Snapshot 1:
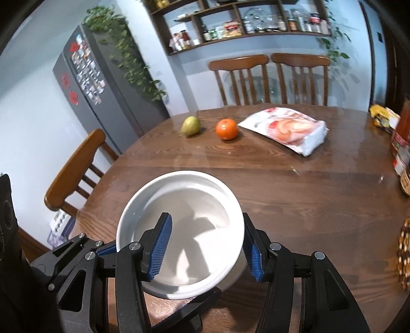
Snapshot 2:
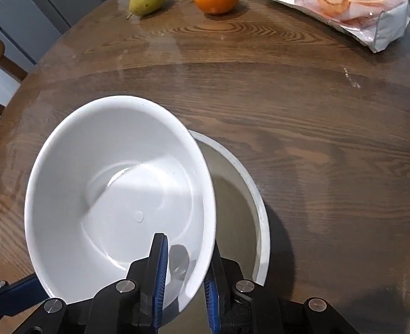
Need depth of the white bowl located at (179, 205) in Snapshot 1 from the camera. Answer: Around 12.9 cm.
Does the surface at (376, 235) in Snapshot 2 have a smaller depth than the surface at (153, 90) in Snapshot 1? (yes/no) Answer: Yes.
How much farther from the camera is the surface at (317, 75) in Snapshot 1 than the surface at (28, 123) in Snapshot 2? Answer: 46.7 cm.
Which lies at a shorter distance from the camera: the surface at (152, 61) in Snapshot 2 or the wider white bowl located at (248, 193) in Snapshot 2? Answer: The wider white bowl located at (248, 193) in Snapshot 2.
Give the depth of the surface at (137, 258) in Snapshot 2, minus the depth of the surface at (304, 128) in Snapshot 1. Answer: -13.6 cm.
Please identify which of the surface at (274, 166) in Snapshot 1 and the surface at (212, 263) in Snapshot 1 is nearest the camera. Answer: The surface at (212, 263) in Snapshot 1.
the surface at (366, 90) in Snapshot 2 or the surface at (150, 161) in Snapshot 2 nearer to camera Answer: The surface at (150, 161) in Snapshot 2.
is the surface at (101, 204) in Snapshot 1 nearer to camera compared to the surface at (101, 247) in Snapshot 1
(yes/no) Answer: No.
